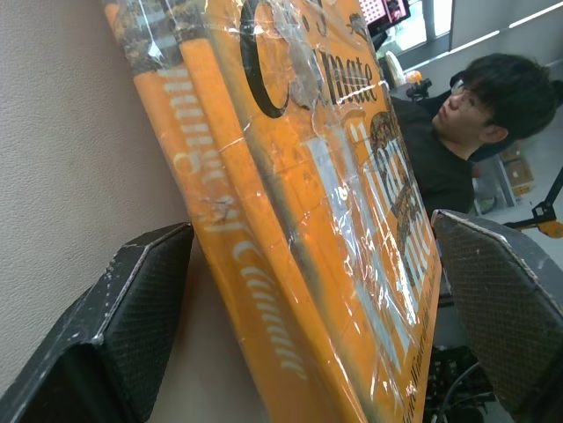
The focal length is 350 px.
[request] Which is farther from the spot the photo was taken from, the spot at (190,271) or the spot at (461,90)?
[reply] spot at (461,90)
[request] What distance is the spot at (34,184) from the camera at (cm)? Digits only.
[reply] 8.0
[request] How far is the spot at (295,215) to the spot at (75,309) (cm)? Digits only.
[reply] 4.9
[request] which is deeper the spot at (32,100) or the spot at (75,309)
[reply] spot at (32,100)
